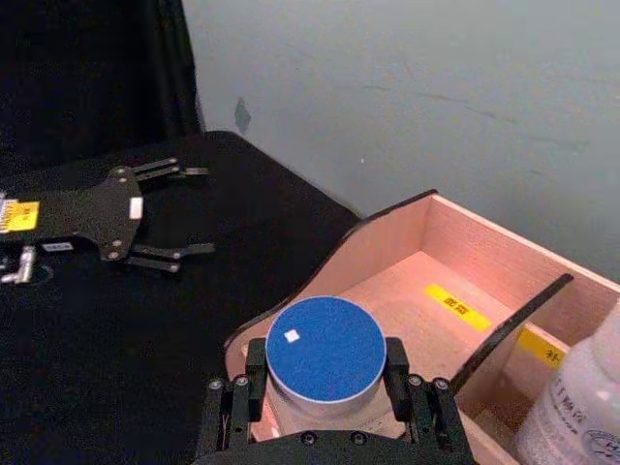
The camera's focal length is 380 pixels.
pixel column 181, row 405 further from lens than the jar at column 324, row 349 yep
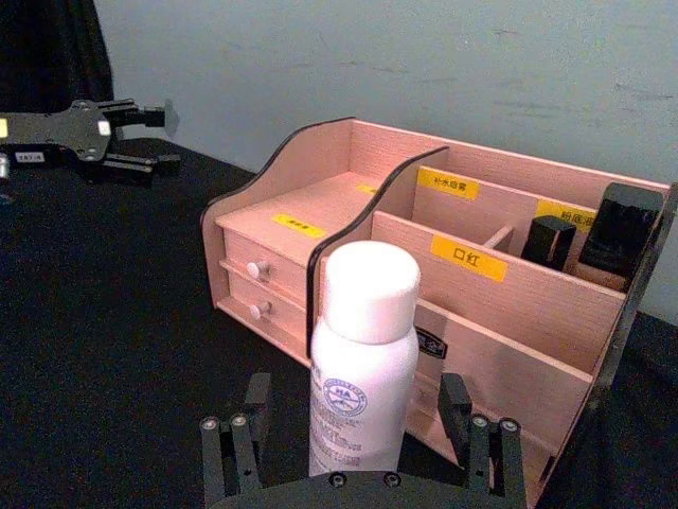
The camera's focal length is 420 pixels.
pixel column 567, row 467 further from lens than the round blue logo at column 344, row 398 yep
